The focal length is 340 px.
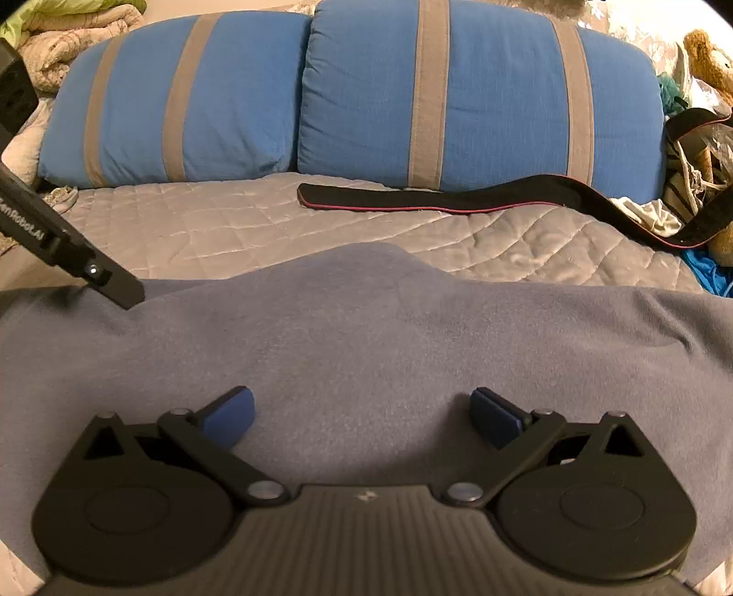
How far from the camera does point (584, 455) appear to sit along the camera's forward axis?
62 mm

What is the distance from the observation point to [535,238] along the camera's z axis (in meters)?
0.326

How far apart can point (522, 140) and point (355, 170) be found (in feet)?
0.798

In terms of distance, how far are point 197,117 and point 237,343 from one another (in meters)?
0.486

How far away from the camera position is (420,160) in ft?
1.414

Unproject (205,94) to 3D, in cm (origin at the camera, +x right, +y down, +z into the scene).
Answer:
(-25.6, -34.9, 42.2)

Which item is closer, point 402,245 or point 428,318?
point 428,318

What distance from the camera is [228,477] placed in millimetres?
61

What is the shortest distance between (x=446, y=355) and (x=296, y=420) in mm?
68

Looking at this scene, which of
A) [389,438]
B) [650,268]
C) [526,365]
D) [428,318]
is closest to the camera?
[389,438]

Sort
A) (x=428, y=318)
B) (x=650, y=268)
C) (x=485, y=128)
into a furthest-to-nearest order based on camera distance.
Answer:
(x=485, y=128), (x=650, y=268), (x=428, y=318)

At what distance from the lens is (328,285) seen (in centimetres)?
17.2

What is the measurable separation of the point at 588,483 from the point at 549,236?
336mm

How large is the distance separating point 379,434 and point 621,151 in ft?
1.759

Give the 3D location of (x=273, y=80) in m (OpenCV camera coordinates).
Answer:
(-0.143, -0.362, 0.430)

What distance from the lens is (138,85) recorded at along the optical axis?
0.405 meters

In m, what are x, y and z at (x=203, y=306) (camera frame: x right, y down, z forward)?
(-0.081, -0.002, 0.158)

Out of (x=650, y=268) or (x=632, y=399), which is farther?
(x=650, y=268)

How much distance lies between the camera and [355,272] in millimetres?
180

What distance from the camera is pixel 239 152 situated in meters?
0.457

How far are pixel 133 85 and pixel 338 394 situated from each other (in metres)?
0.661

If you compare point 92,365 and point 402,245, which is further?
point 402,245

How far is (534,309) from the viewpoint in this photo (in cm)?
16.5
